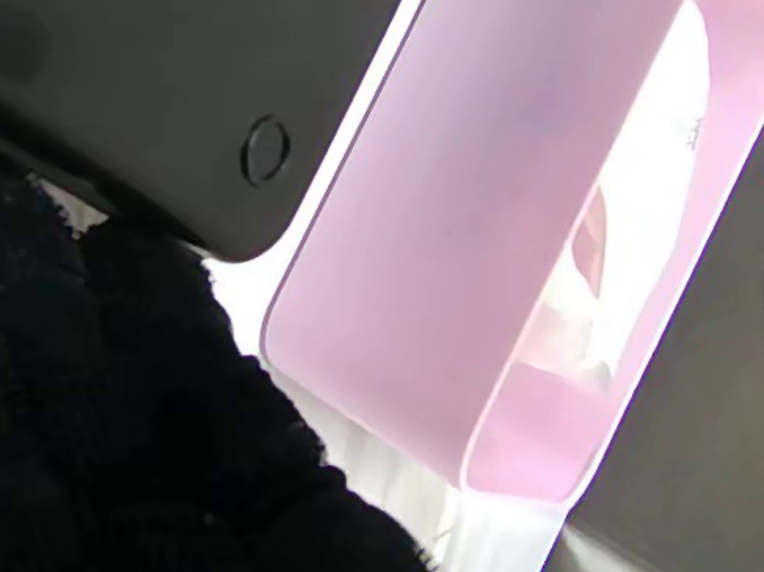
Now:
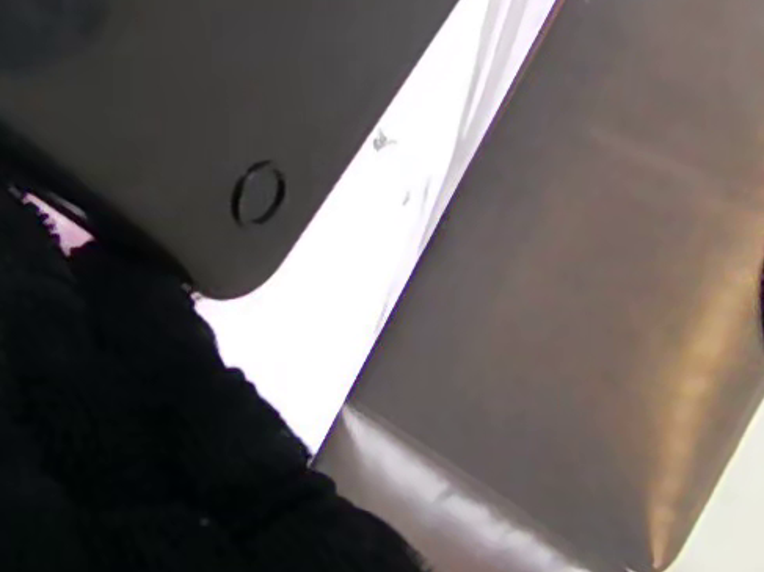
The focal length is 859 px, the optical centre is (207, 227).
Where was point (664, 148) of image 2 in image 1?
out of view
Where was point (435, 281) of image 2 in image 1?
[651, 401]
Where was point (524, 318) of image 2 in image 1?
[753, 441]
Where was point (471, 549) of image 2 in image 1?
out of view
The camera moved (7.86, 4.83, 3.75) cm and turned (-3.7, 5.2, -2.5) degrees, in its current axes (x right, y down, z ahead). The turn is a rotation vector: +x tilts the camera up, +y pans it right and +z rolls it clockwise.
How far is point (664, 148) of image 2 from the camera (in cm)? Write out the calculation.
Match in image 1: out of view, so can't triangulate
Depth ~ 43.4 cm
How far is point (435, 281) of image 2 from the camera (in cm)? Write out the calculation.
Match in image 1: (651, 401)
Lens distortion: small
With the camera's turn undone = (651, 401) rotated by (3.7, -5.2, 2.5) degrees = (546, 355)
Parallax in x = 546 - 435 = 111 px
Pixels from centre = 546 - 207 = 339 px
Depth = (focal length * move right - pixels from centre * move ahead) / parallax = (859 * 7.86 - 339 * 3.75) / 111 = (6751.74 - 1271.25) / 111 = 5480.49 / 111 = 49.4 cm
